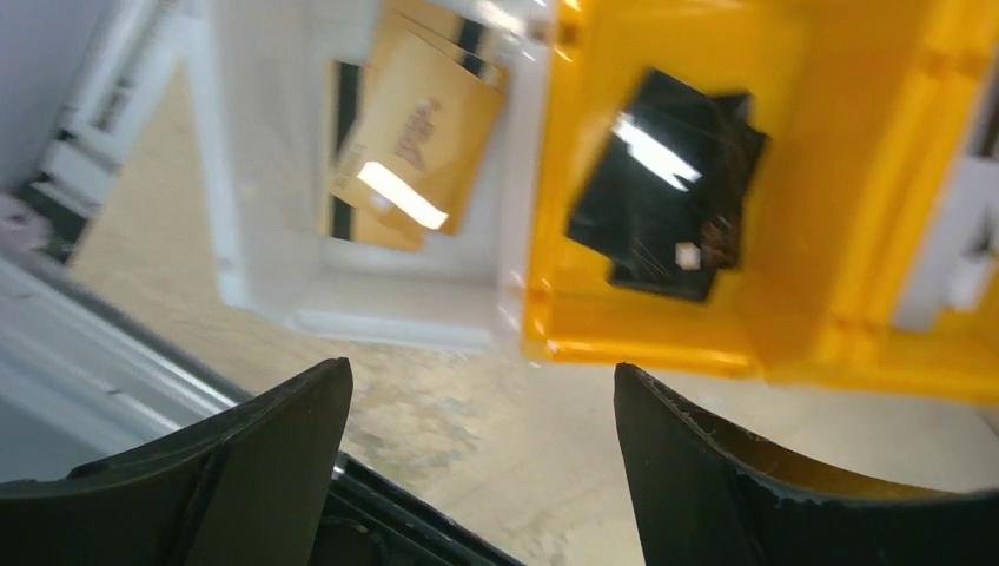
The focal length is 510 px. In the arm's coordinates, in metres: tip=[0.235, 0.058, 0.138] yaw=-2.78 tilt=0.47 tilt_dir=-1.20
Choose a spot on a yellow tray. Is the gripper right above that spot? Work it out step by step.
Yellow tray: at (861, 71)
Going straight down, the gripper lands at: (491, 247)
Error right in the picture ≈ 0.132 m
Error up in the picture ≈ 0.085 m
Picture right, in the arm's axes = (cos(yaw), sin(yaw)) = (cos(-2.78), sin(-2.78)) = (-0.935, -0.354)
Picture up, in the arm's axes = (-sin(yaw), cos(yaw)) = (0.354, -0.935)
Move = error right × picture right + error up × picture up = 0.132 × (-0.935, -0.354) + 0.085 × (0.354, -0.935) = (-0.093, -0.126) m
New position = tip + move = (0.235, 0.058) + (-0.093, -0.126) = (0.142, -0.068) m
Distance to move = √((-0.093)² + (-0.126)²) = 0.157 m
Lined up (within 0.02 m)? 0.157 ≥ 0.02, so no
